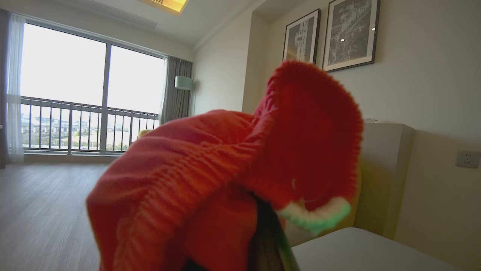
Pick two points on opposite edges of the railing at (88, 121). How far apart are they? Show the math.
Actual size ≈ 69.2 cm
Opposite edges: (85, 151), (90, 104)
Size in pixels = √((90 − 85)² + (151 − 104)²) = 47 px
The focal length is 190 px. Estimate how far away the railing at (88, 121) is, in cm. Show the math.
Depth = focal length × actual size / size in pixels = 190 × 69.2 / 47 = 279.7 cm
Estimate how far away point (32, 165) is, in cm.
224.6
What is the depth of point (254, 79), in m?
2.09
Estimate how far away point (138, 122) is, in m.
3.06
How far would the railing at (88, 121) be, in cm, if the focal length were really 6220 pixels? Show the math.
Depth = focal length × actual size / size in pixels = 6220 × 69.2 / 47 = 9158.0 cm
